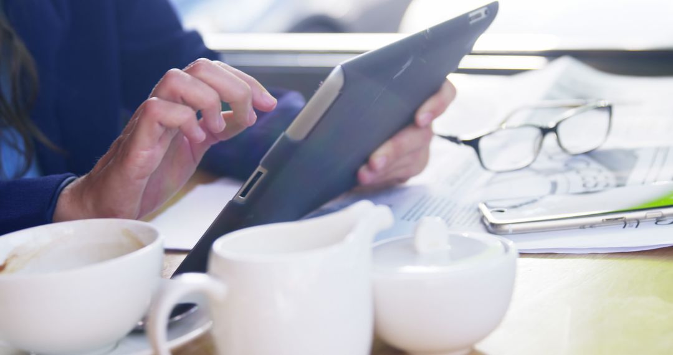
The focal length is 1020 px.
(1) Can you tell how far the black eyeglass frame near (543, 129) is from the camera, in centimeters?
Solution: The black eyeglass frame near (543, 129) sits about 83.8 cm away.
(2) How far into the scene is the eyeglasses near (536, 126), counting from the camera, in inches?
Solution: The camera is 32.9 in from the eyeglasses near (536, 126).
